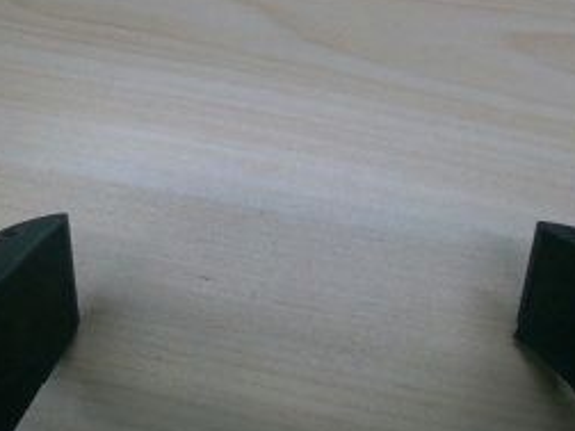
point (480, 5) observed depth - 98 millimetres.
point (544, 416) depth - 63 millimetres.
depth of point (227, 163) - 77 millimetres.
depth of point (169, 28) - 90 millimetres.
